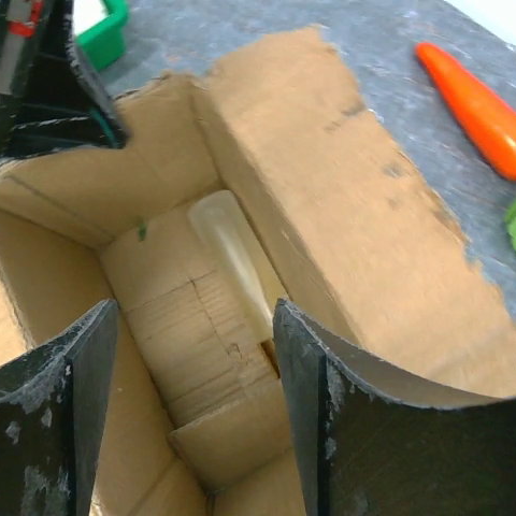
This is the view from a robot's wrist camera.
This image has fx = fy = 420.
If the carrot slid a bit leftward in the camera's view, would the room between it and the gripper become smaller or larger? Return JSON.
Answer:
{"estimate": "smaller"}
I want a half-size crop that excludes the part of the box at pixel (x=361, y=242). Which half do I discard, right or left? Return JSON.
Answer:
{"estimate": "right"}
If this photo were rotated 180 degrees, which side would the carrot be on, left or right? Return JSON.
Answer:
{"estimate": "left"}
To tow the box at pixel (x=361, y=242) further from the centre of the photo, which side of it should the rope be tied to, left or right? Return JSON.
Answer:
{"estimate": "right"}
